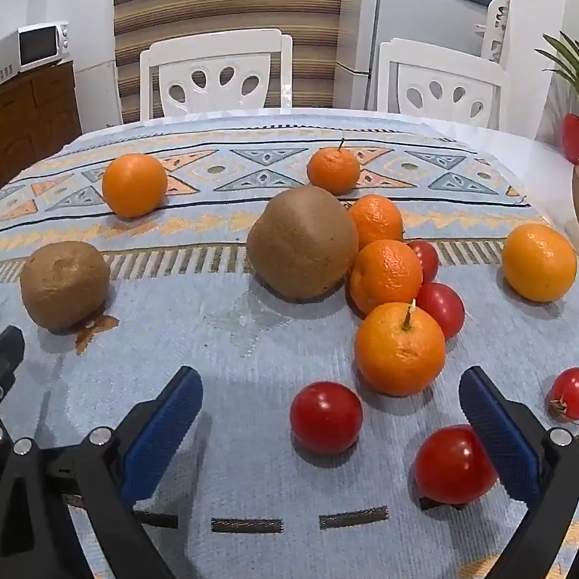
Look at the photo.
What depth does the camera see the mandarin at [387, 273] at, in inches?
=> 6.0in
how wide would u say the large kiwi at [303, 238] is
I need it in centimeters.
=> 5.8cm
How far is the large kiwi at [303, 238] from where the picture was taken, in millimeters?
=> 155mm
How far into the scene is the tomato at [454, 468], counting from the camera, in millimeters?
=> 91mm
